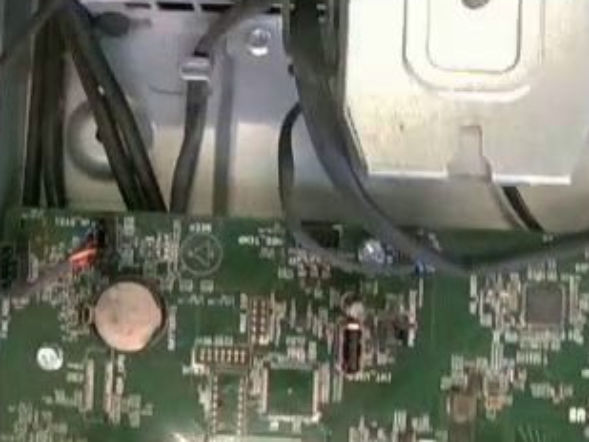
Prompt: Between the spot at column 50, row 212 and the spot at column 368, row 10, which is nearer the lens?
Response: The spot at column 368, row 10 is in front.

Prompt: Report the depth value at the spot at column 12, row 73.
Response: Looks like 226 millimetres.

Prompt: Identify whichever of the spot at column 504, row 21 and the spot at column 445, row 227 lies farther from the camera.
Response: The spot at column 445, row 227.

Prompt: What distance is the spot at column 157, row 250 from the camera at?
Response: Somewhere near 225 millimetres.

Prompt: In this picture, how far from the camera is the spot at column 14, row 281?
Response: 216 millimetres, roughly.

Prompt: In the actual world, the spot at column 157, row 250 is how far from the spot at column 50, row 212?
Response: Around 34 millimetres.

